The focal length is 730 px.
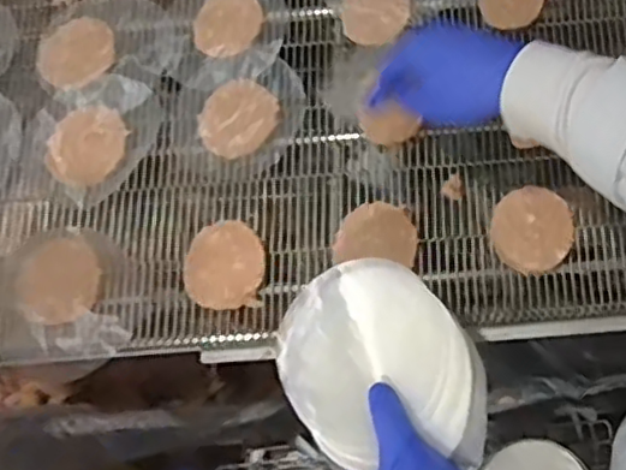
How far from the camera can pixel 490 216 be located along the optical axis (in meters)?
0.606

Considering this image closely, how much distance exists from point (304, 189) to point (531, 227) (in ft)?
0.667

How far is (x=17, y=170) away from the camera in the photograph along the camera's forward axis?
748mm

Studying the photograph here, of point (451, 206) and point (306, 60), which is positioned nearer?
point (451, 206)

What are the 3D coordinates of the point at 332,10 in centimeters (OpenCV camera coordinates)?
(1.9, -21.3, 69.1)

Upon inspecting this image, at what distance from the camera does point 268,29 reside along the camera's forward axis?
0.700 m

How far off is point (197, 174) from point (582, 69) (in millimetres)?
374

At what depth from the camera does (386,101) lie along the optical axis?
0.581 meters

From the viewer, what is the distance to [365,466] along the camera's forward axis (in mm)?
521

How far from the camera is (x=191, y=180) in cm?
69.7

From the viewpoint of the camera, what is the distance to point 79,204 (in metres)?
0.714

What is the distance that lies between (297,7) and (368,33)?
0.259 feet

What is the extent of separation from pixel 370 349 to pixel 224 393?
500 mm

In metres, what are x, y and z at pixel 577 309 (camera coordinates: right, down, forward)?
(0.213, 0.063, 0.568)

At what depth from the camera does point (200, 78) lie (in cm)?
71.2

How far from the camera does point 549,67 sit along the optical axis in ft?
1.473

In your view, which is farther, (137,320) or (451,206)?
(137,320)

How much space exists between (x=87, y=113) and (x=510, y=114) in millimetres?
417

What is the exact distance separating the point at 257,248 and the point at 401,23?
23.8 centimetres

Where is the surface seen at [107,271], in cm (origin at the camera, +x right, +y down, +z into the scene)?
(-16.3, 2.6, 69.9)
